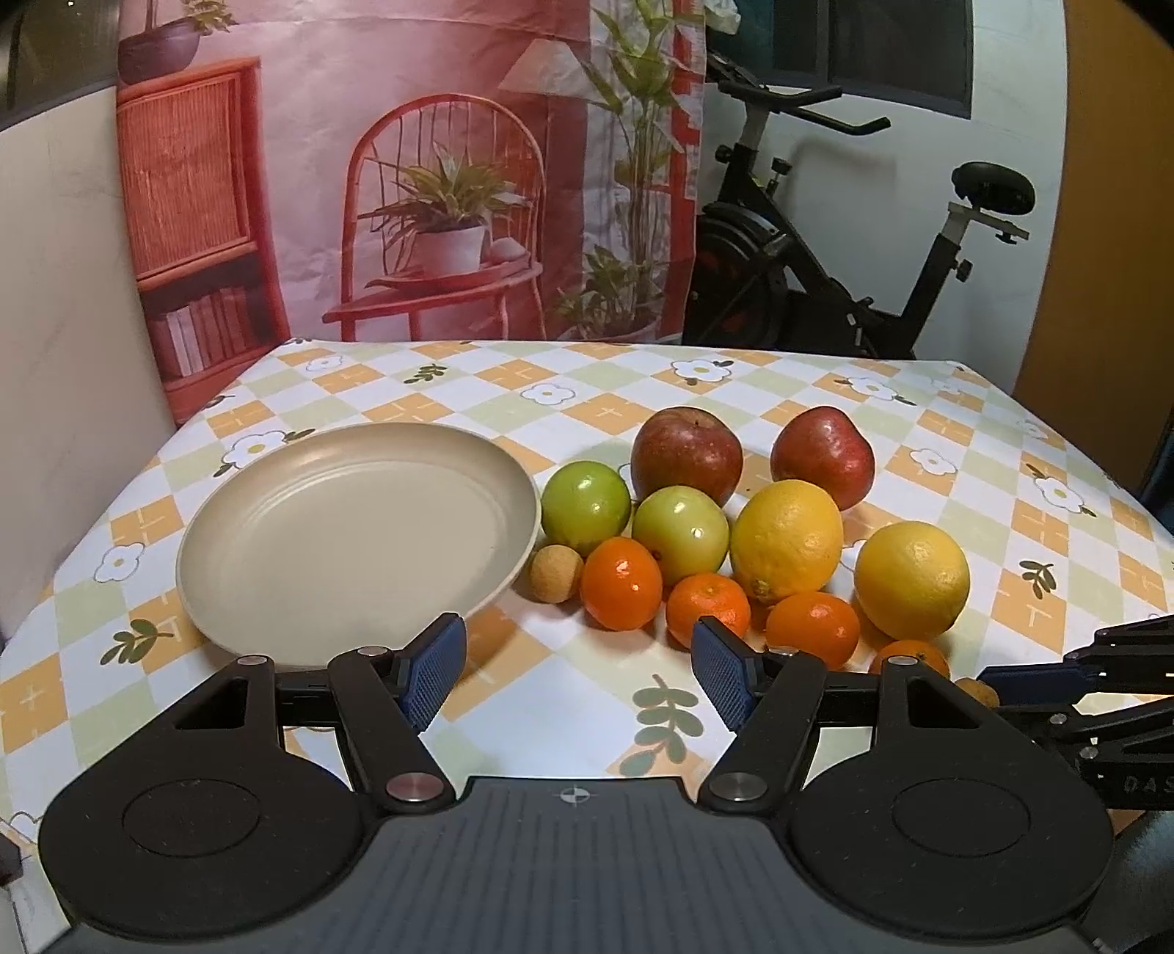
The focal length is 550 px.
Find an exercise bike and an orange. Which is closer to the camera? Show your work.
Exercise bike: at (743, 303), depth ≈ 138.1 cm
Orange: at (703, 594), depth ≈ 22.4 cm
Depths: 22.4 < 138.1
Closer to the camera: orange
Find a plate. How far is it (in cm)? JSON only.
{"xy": [360, 531], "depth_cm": 28.7}
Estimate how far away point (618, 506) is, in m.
0.266
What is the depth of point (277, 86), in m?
0.525
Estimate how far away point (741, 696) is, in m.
0.100
